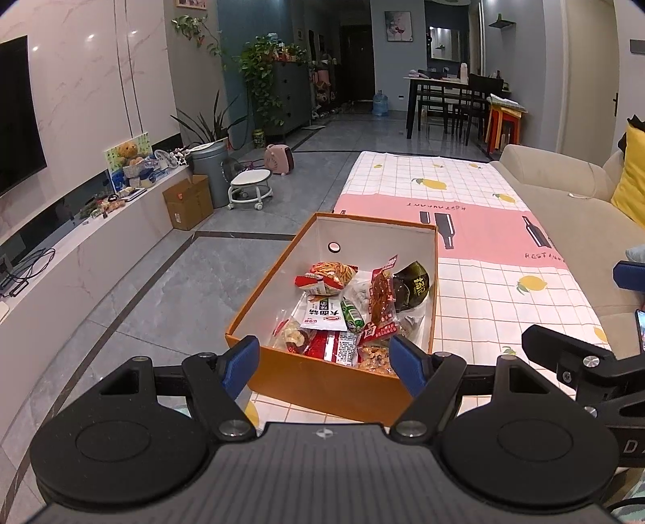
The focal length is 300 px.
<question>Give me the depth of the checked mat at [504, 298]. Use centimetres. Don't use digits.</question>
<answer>Forty-eight centimetres.</answer>
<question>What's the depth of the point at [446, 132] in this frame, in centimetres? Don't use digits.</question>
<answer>Three hundred forty-seven centimetres.</answer>
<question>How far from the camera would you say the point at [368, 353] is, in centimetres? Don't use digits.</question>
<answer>Thirty-eight centimetres.</answer>
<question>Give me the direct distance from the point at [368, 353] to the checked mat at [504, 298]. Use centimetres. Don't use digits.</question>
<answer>Twenty-nine centimetres.</answer>
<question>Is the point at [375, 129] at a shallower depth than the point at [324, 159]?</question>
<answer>No.</answer>
